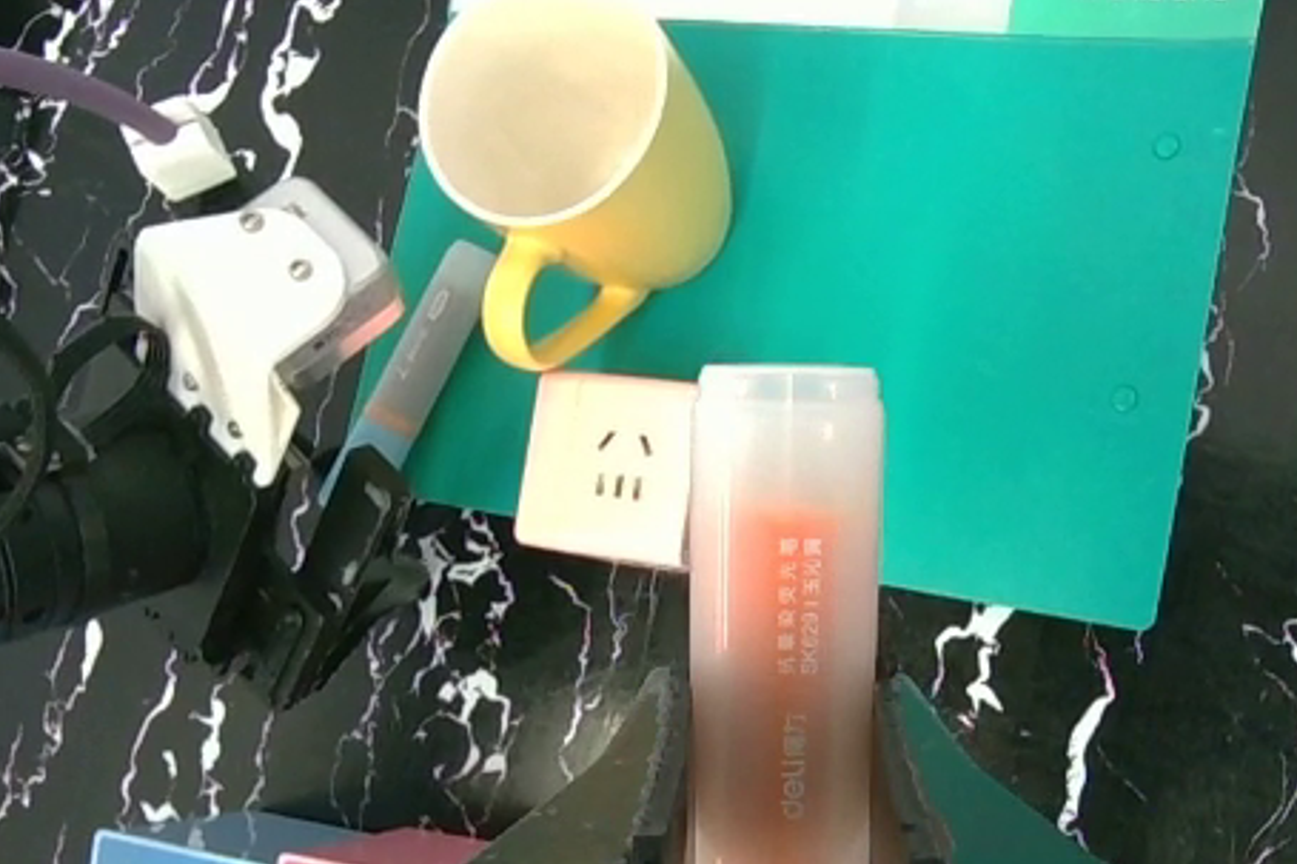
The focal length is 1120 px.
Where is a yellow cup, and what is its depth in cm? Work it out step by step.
Pixel: (568, 132)
Edges: (455, 202), (708, 114)
Size in pixels = sqrt((708 - 455)^2 + (202 - 114)^2) = 268 px
Physical size ≈ 8.6 cm
Distance = focal length * physical size / size in pixels = 1120 * 8.6 / 268 = 35.9 cm
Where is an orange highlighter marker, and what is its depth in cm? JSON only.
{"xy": [782, 437], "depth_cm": 13.4}
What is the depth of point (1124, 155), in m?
0.38
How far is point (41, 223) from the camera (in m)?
0.50
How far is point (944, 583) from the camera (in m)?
0.39
